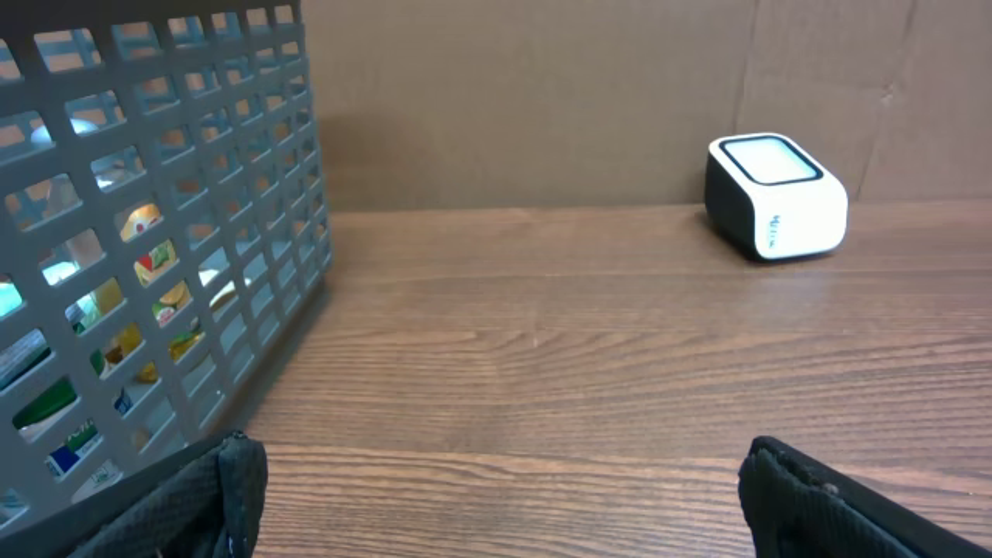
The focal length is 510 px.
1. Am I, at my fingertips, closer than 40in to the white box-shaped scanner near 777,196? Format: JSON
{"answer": true}
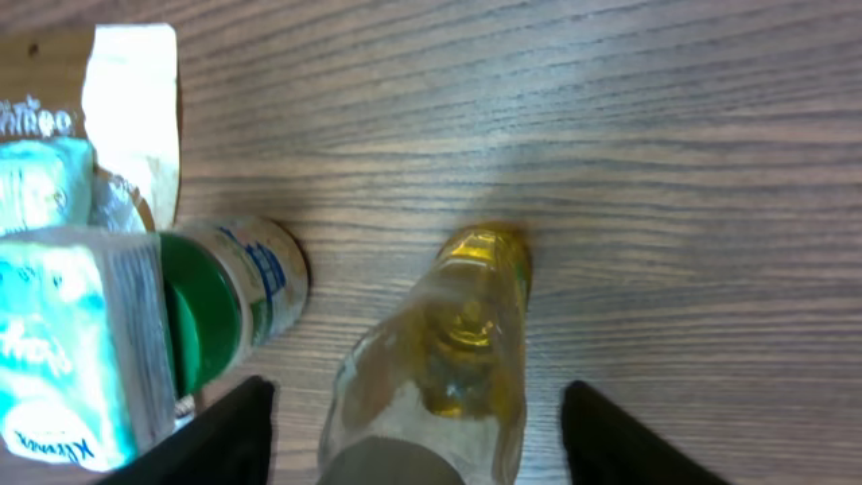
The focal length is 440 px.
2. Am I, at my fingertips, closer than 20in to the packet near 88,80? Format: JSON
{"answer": true}
